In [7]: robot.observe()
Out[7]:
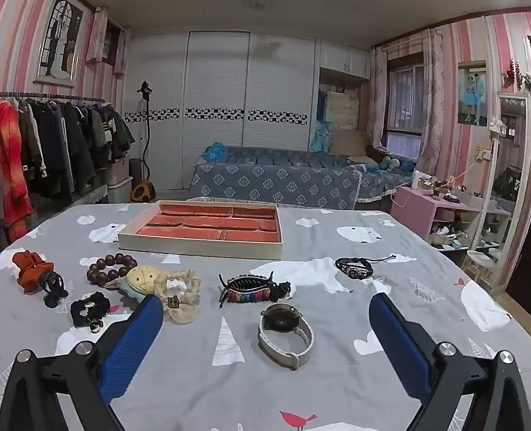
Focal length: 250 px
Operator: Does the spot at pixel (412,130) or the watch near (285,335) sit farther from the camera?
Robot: spot at pixel (412,130)
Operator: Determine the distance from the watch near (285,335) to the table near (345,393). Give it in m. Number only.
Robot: 0.11
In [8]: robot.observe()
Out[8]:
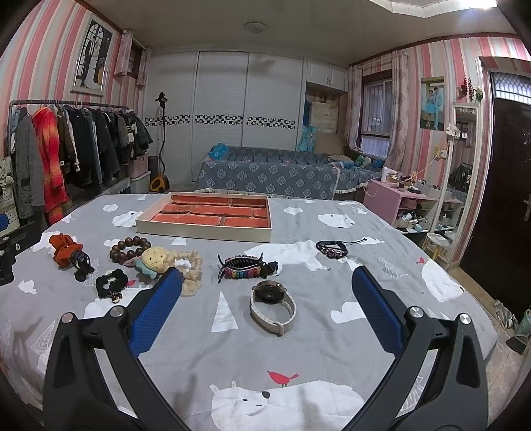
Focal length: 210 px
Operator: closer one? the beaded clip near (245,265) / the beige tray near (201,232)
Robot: beaded clip
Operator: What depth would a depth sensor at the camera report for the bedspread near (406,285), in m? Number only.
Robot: 0.31
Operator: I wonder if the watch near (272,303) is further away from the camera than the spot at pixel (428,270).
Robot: no
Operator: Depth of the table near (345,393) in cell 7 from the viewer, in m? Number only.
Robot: 0.19
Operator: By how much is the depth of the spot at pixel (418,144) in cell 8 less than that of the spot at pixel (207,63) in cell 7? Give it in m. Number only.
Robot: 1.22
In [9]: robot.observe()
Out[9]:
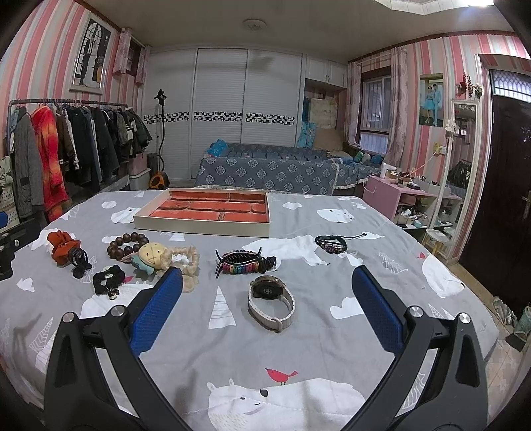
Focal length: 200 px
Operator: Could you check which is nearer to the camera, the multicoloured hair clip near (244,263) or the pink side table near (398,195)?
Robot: multicoloured hair clip
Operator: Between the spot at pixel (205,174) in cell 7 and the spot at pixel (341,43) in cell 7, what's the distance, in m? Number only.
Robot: 3.38
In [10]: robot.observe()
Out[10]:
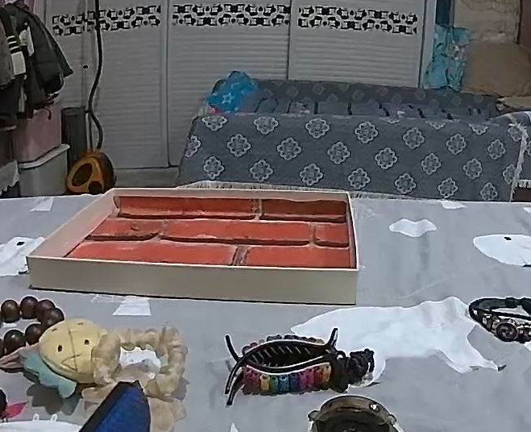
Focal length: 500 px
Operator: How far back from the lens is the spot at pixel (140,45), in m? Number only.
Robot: 3.60
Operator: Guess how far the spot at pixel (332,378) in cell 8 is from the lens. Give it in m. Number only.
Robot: 0.17
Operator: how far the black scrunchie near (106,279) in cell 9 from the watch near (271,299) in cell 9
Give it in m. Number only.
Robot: 0.28
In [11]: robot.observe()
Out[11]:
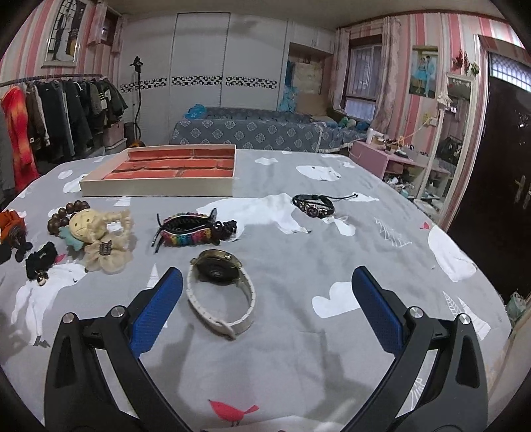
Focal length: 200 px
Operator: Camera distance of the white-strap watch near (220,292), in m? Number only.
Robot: 0.18
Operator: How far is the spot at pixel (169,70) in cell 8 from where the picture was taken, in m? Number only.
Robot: 2.77
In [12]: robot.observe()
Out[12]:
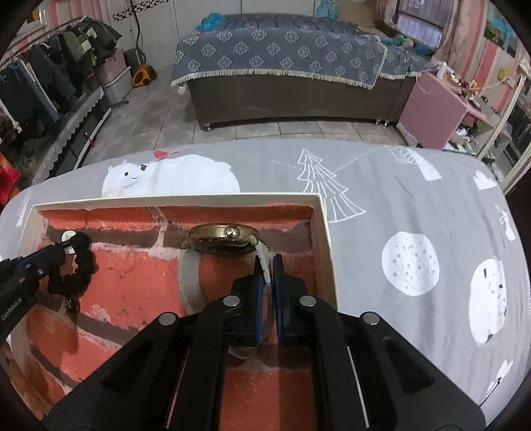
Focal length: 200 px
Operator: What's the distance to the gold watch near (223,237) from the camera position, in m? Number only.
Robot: 0.10
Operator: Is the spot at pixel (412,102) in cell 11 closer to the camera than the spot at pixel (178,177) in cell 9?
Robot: yes
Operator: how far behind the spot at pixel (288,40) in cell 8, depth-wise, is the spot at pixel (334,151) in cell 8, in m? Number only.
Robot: 1.23
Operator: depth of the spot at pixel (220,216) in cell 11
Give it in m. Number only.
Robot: 0.29
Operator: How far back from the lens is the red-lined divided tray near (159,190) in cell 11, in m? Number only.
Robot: 0.32
